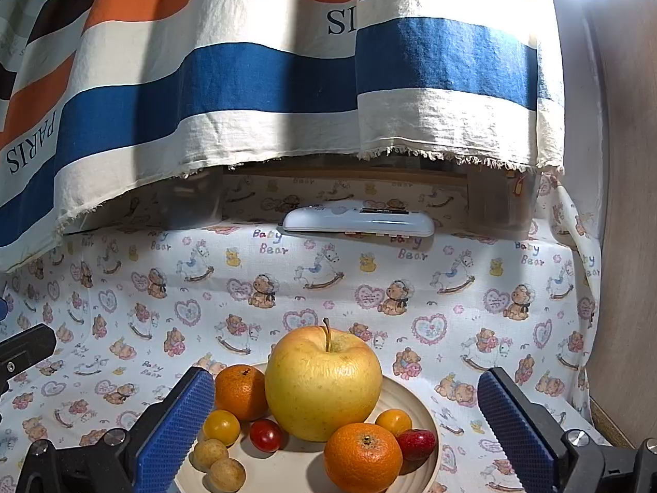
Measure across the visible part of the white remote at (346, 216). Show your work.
Actual span ≈ 13.6 cm
Edges: (286, 214), (432, 221)
Apparent span = √((432 − 286)² + (221 − 214)²) = 146 px
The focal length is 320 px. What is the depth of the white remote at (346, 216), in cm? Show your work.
Distance from the camera = focal length × actual span / apparent span = 320 × 13.6 / 146 = 29.8 cm
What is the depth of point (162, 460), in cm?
6.3
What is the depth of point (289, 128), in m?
0.285
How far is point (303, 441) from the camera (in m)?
0.217
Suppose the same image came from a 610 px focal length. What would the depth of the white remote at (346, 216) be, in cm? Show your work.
Distance from the camera = focal length × actual span / apparent span = 610 × 13.6 / 146 = 56.8 cm
